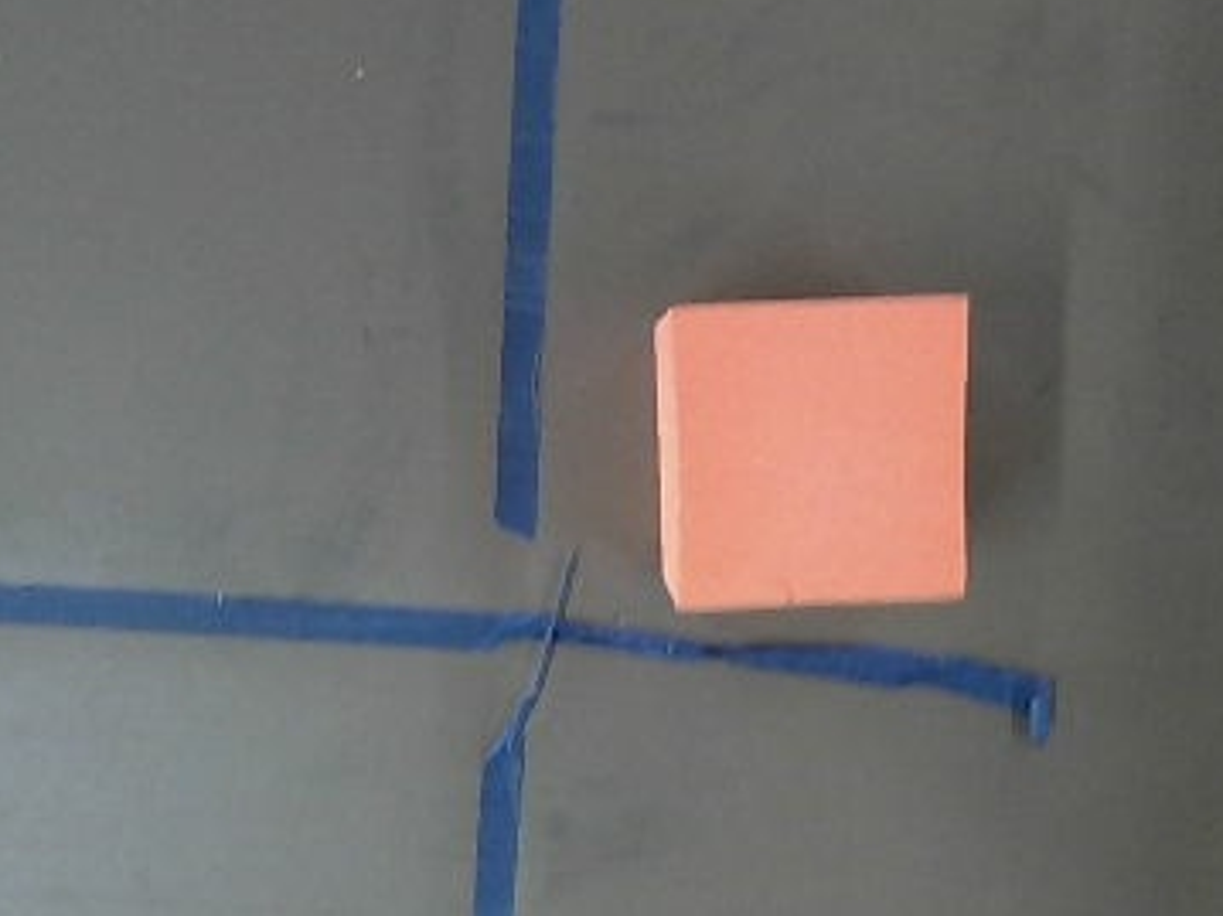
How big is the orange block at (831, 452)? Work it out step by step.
True span ≈ 6.1 cm
Endpoints: (662, 458), (962, 448)
Apparent span = √((962 - 662)² + (458 - 448)²) = 300 px
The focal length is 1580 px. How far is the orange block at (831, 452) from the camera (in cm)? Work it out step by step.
Depth = focal length · true span / apparent span = 1580 · 6.1 / 300 = 32.1 cm
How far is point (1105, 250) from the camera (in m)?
0.374
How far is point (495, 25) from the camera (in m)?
0.360
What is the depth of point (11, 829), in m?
0.388
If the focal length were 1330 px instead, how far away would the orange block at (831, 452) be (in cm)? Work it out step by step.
Depth = focal length · true span / apparent span = 1330 · 6.1 / 300 = 27.0 cm
